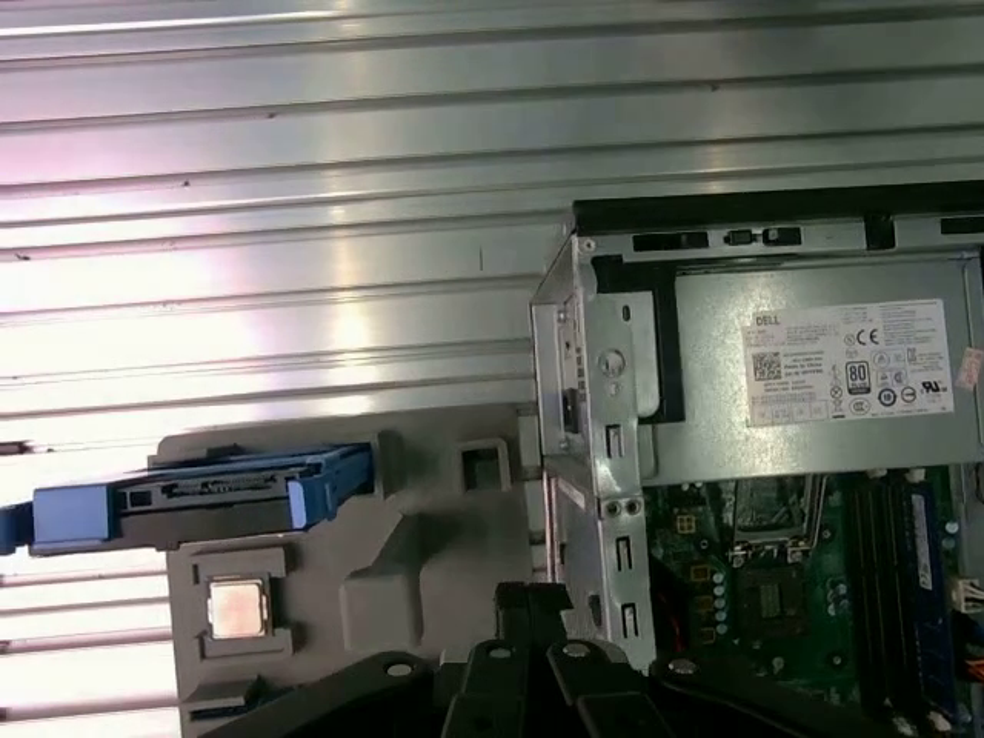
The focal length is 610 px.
1. Is the breadth of the small silver CPU chip at x=237, y=600 smaller than 0.07 metres? Write 1 for yes and 0 for no.
1
2. Give me the depth of the small silver CPU chip at x=237, y=600. Round it.
Depth: 0.35 metres.
